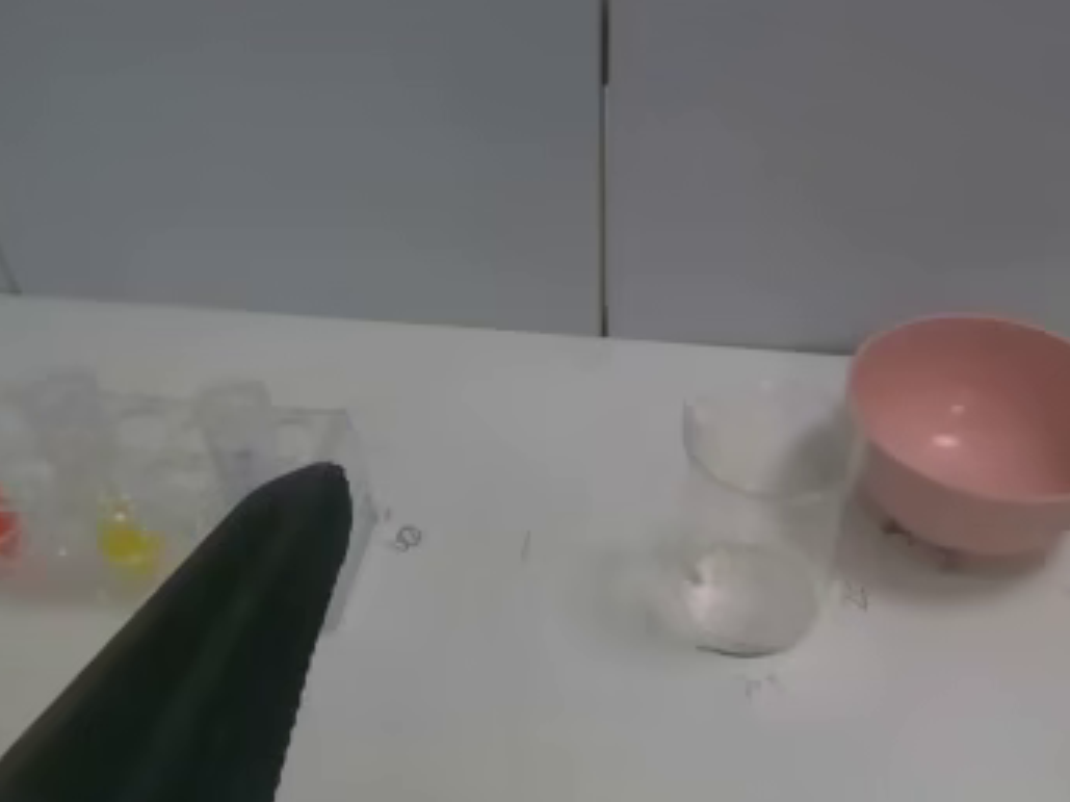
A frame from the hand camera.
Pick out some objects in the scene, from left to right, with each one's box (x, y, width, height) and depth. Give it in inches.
1. clear plastic tube: [28, 371, 137, 206]; 16.8 in
2. clear plastic tube: [193, 381, 91, 125]; 16.3 in
3. clear glass cup: [671, 381, 184, 274]; 20.3 in

